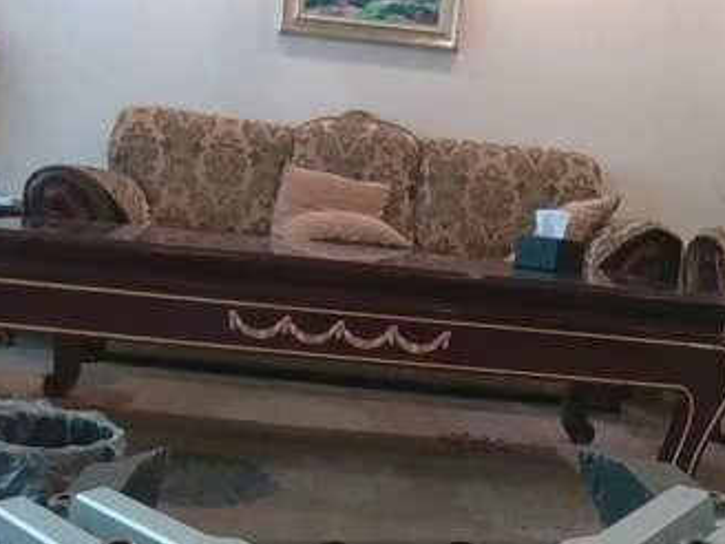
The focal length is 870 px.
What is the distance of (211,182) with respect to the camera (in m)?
3.553

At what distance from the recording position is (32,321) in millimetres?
1750

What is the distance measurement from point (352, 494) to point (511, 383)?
45.40 inches

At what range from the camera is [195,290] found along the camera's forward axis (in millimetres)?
1763

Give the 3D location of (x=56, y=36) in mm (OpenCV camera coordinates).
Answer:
(-1360, -1047, 3791)

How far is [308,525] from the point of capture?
168.9 centimetres

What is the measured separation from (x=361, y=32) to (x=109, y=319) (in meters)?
2.463

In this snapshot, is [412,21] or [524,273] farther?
[412,21]

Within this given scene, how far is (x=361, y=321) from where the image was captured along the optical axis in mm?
1790

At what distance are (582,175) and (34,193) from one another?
7.120 ft

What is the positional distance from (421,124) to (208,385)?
66.23 inches

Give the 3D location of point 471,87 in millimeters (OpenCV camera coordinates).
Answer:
(489, -831, 3912)

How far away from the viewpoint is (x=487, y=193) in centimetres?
359.9

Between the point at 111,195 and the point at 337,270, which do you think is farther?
the point at 111,195

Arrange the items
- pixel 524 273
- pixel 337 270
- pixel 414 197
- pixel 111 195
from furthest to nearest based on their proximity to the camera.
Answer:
pixel 414 197
pixel 111 195
pixel 524 273
pixel 337 270

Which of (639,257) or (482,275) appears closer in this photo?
(482,275)

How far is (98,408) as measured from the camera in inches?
93.55

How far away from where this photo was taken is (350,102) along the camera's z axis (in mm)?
3888

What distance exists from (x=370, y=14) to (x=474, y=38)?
47.8 cm

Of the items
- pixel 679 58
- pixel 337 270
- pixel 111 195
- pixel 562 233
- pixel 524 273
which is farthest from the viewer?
pixel 679 58

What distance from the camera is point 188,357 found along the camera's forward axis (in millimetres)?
2926

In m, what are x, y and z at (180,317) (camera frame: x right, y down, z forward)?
(-0.375, 0.093, 1.770)

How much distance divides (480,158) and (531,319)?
1.923 metres
